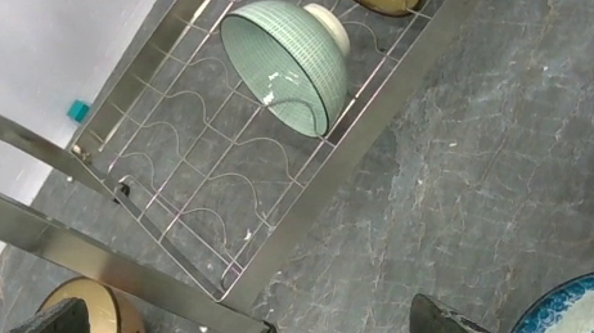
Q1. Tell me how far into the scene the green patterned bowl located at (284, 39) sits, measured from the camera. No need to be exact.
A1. The green patterned bowl located at (284, 39) lies at roughly 357 mm from the camera.

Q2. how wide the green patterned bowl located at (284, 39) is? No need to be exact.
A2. The green patterned bowl located at (284, 39) is approximately 95 mm in width.

